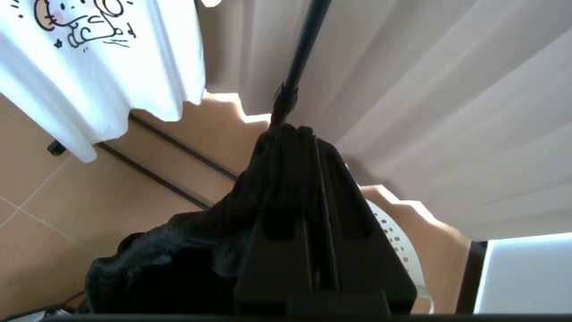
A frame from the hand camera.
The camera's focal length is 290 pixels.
<question>The point at 411,149 further away than the point at 466,75? Answer in JSON.</question>
<answer>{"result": true}</answer>
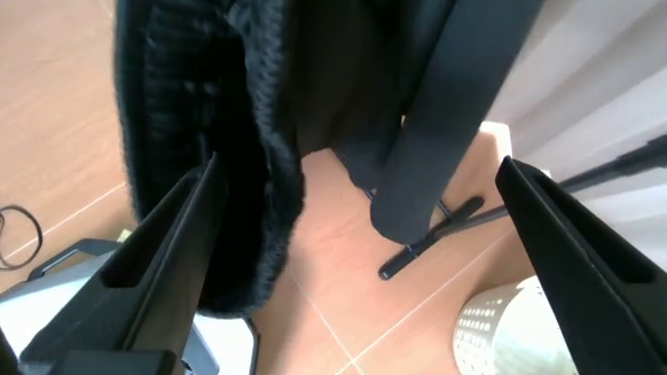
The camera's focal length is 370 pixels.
<question>The point at 454,260 further away than the point at 538,90? Answer in JSON.</question>
<answer>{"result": true}</answer>
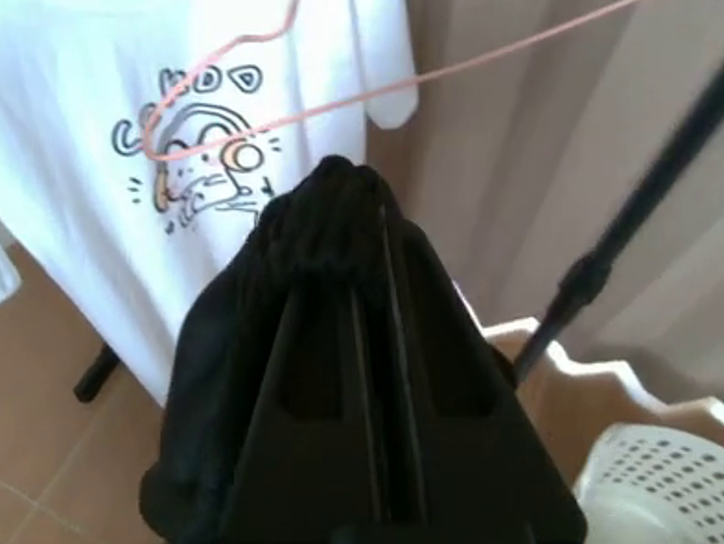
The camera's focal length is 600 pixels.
<question>The point at 723,181 further away than the point at 28,47? Answer in JSON.</question>
<answer>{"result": true}</answer>
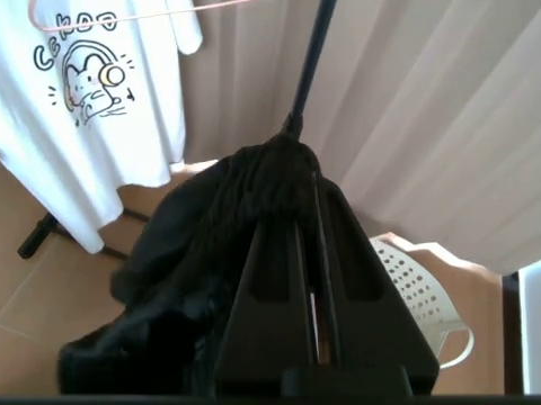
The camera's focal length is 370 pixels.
<question>The point at 278,55 further away than the point at 65,291? Answer in JSON.</question>
<answer>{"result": false}</answer>
